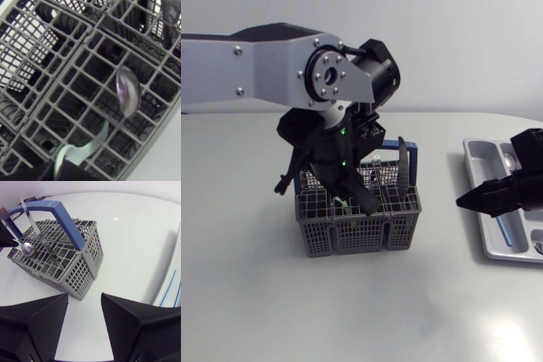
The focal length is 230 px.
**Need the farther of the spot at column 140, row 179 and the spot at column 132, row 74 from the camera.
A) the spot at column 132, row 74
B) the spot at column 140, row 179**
B)

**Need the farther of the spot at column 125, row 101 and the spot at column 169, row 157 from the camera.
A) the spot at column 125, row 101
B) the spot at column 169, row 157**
B)

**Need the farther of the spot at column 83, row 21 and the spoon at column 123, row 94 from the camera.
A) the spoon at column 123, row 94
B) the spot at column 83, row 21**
B)

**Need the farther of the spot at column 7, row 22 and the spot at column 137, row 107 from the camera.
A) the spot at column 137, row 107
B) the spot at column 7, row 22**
B)

